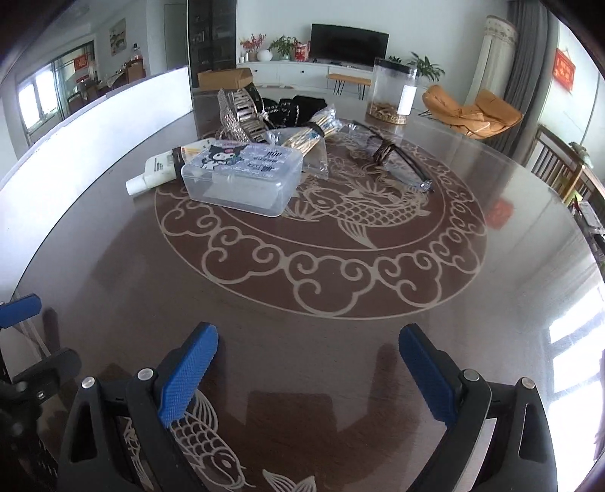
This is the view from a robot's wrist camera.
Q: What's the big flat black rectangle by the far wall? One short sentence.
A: It's a television.
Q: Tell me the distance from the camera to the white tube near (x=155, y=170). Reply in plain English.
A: 18.6cm.
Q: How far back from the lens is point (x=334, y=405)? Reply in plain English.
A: Estimated at 10.0cm.
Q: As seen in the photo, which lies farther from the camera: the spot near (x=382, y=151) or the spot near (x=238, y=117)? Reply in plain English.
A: That's the spot near (x=382, y=151).
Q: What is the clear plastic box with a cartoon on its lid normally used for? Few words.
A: storing small items
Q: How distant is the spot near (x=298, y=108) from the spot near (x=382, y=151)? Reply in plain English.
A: Around 13.1cm.
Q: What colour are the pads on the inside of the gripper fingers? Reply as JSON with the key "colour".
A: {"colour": "blue"}
